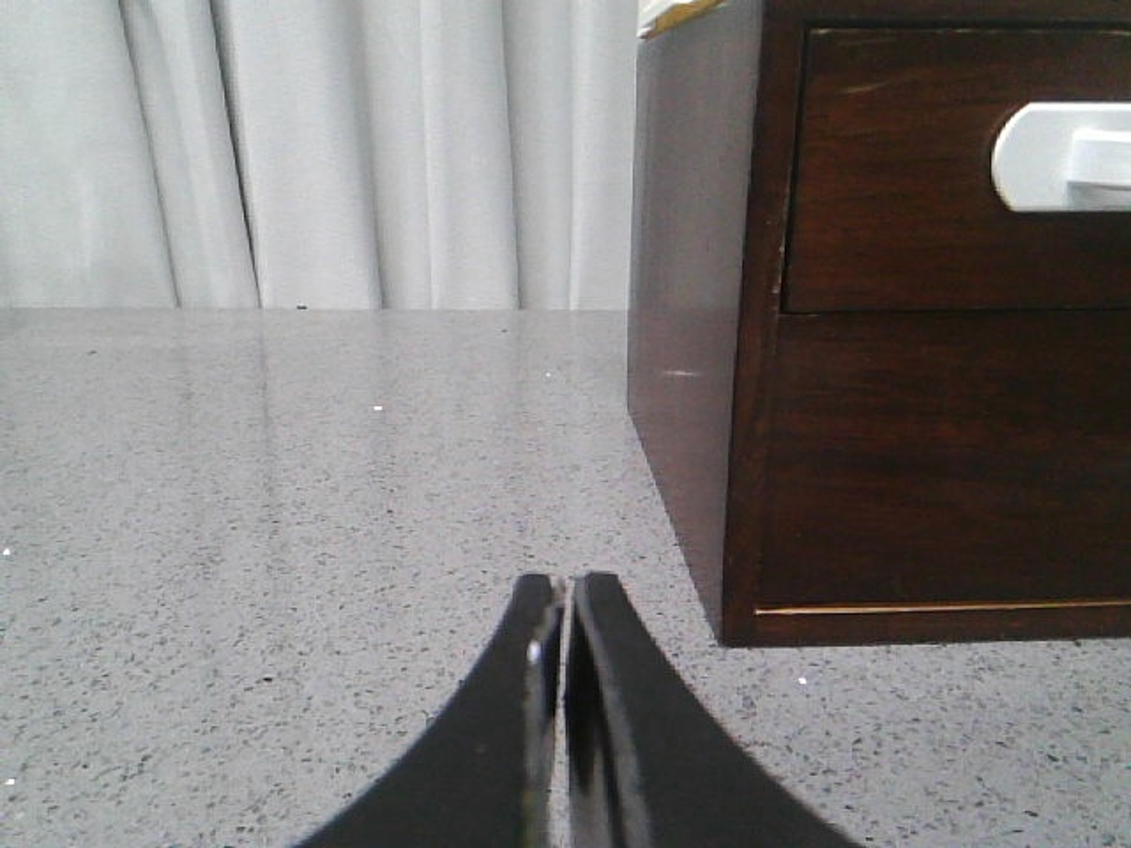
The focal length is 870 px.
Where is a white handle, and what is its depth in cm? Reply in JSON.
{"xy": [1061, 158], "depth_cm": 24.6}
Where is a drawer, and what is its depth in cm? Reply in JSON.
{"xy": [919, 177], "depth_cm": 25.0}
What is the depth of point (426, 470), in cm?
43.3
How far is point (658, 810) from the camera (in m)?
0.065
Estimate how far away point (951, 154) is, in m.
0.248
